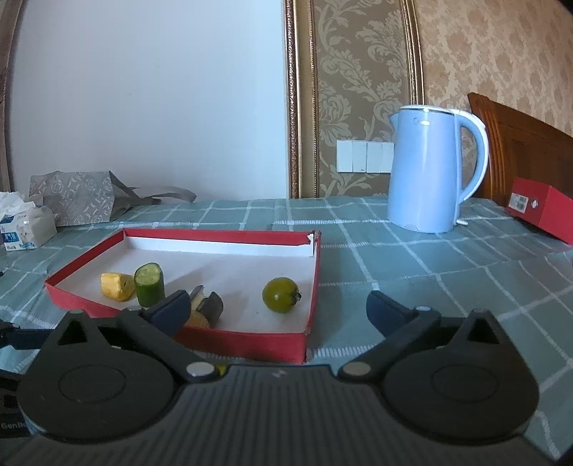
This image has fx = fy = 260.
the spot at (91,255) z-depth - 321 mm.
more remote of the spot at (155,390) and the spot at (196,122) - The spot at (196,122).
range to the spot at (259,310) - 257 mm.
